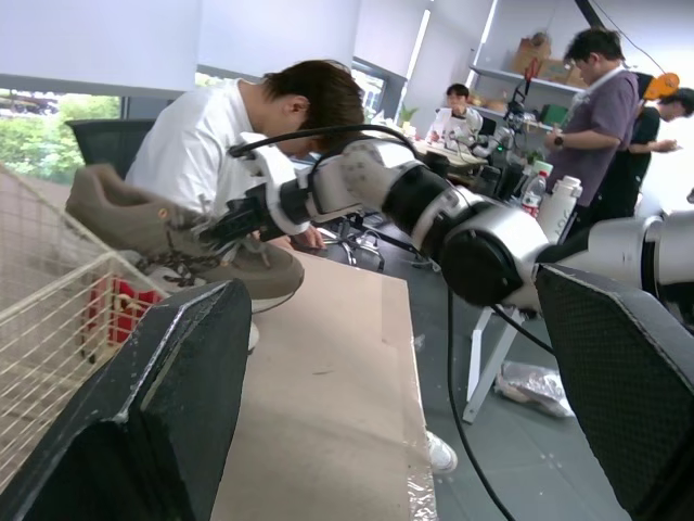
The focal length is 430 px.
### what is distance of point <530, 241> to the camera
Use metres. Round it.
0.31

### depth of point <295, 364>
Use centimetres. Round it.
43

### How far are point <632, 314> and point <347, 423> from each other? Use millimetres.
336

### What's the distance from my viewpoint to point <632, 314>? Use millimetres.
69

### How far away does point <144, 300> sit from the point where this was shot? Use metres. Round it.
0.33

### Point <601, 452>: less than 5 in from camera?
Yes

